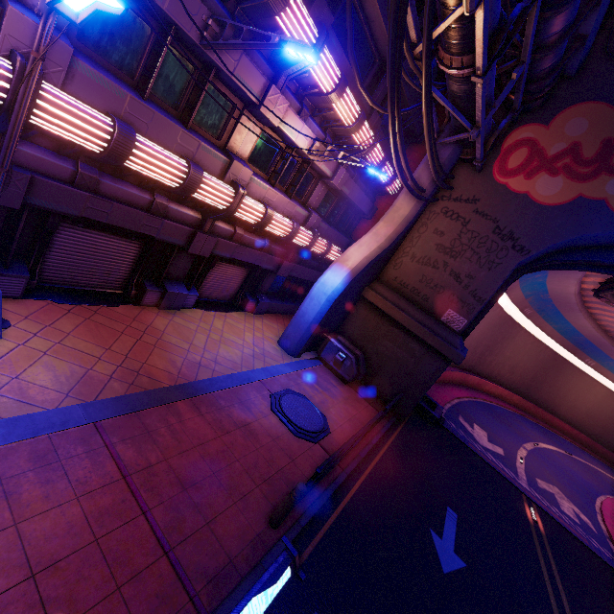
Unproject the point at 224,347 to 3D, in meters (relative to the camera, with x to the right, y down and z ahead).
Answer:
(-2.87, 1.41, 10.60)

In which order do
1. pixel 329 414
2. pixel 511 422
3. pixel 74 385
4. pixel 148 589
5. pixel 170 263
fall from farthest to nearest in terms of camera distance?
pixel 511 422 → pixel 329 414 → pixel 170 263 → pixel 74 385 → pixel 148 589

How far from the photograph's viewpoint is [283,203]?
468 inches

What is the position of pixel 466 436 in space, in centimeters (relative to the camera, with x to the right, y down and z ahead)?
(914, 738, 1756)

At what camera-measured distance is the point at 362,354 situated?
14.0 metres

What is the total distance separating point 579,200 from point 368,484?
12953 millimetres

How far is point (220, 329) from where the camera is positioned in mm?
11578

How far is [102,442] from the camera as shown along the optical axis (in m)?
5.49

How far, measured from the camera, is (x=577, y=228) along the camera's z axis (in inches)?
462

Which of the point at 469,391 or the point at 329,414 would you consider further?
the point at 469,391

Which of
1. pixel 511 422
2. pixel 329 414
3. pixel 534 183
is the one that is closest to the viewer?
pixel 329 414

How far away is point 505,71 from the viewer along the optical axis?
11.5 metres

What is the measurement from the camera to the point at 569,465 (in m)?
25.7

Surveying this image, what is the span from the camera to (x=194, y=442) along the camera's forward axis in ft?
21.6

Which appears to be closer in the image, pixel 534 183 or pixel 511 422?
pixel 534 183

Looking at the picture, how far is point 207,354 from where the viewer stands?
9.70m

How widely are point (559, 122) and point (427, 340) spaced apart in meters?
10.0

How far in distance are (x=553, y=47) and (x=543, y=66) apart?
1.01m

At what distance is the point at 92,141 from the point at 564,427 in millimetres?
51989

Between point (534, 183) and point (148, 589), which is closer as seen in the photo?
point (148, 589)

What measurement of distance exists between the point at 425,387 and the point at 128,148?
13438 millimetres

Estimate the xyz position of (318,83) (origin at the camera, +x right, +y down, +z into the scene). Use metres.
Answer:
(0.34, -6.85, 9.43)

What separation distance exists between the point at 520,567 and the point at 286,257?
1383 cm
